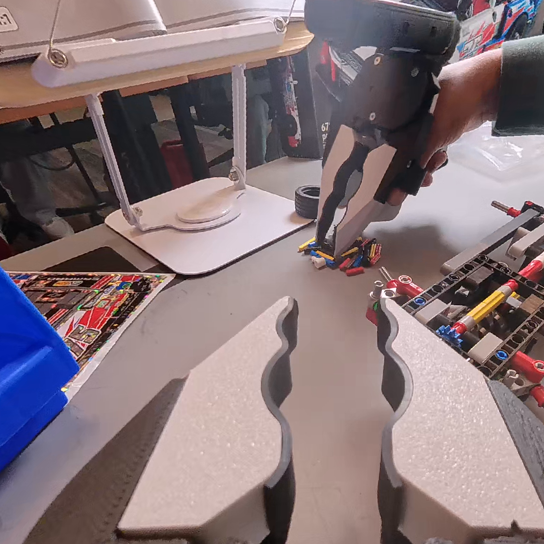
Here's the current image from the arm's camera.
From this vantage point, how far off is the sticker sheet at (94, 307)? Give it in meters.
0.367
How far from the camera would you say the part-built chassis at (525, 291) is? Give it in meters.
0.207
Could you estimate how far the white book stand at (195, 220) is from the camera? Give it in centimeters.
46.4
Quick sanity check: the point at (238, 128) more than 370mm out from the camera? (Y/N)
Y
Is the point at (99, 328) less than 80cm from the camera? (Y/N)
Y
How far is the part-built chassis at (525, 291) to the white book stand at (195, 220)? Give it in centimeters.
34.5
